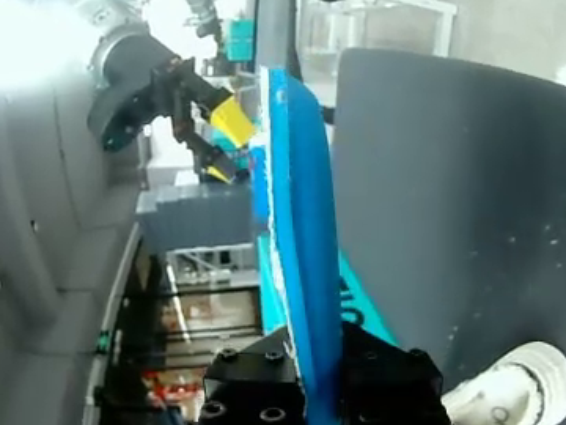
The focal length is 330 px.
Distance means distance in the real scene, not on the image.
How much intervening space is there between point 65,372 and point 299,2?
3330mm

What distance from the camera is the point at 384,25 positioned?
1676 millimetres

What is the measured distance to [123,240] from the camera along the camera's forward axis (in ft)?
15.115

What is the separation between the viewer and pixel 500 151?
23.4cm

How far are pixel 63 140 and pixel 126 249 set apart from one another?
1862 millimetres

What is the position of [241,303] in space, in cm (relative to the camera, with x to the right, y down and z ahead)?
(-56.6, 119.4, 428.1)

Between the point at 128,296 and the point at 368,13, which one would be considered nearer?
the point at 368,13

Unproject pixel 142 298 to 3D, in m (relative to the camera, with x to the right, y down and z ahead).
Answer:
(-1.904, 1.137, 4.075)

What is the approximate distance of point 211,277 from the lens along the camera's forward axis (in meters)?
4.422

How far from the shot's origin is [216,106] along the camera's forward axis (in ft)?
0.861

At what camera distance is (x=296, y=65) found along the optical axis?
1.101 m

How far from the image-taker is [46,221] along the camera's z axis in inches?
117.92

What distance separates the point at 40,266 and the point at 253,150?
280.0 cm

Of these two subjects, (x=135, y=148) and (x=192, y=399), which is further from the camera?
(x=135, y=148)

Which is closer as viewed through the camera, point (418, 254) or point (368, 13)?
point (418, 254)

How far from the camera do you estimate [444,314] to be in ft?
1.078

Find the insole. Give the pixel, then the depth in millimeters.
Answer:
(288,213), 76 millimeters

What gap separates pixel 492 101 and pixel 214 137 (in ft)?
5.864
